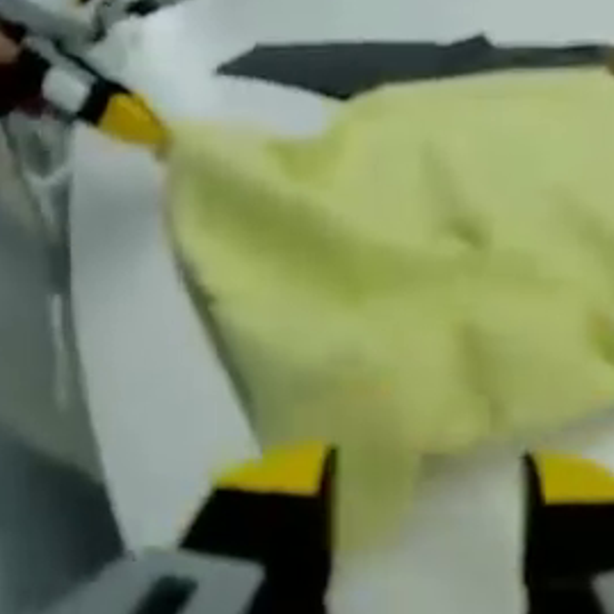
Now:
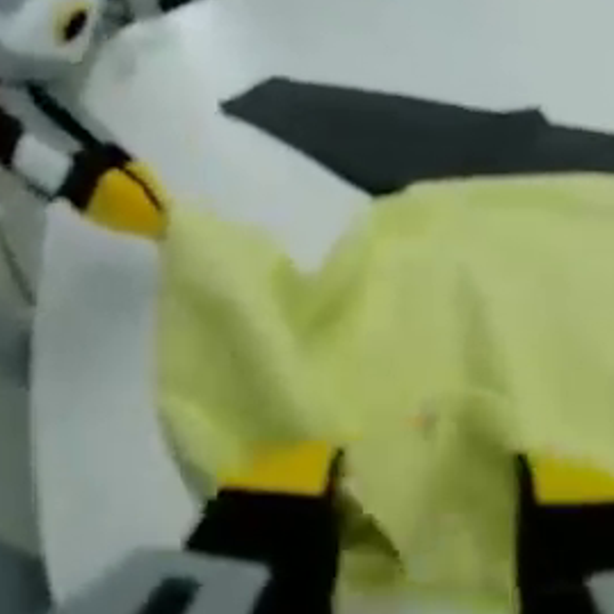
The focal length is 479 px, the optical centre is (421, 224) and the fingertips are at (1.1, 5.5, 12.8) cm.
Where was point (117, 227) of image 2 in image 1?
[130, 138]
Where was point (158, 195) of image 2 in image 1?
[164, 124]
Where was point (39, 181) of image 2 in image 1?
[63, 106]
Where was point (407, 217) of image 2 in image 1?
[371, 108]
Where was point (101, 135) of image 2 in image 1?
[111, 79]
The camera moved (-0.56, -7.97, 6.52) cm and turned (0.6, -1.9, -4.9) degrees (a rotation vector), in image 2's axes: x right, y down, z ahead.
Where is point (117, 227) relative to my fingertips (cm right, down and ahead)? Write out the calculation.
Same point in image 1: (130, 138)
Lens distortion: too large to triangulate
Depth by eye ≈ 22.5 cm
Right of the camera ≈ -16.7 cm
Down from the camera ≈ 0.1 cm
Offset = (right, down, depth) − fingertips = (-16.7, 0.1, 22.5) − (1.1, 5.5, 12.8) = (-17.8, -5.4, 9.7) cm
Would the fingertips close on that exact spot? no
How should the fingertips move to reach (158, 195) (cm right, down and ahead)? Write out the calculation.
Same point in image 1: (164, 124)
Lens distortion: too large to triangulate
Depth by eye ≈ 24.2 cm
Right of the camera ≈ -14.9 cm
Down from the camera ≈ -1.7 cm
Offset = (right, down, depth) − fingertips = (-14.9, -1.7, 24.2) − (1.1, 5.5, 12.8) = (-16.0, -7.2, 11.4) cm
Would the fingertips close on that exact spot? no
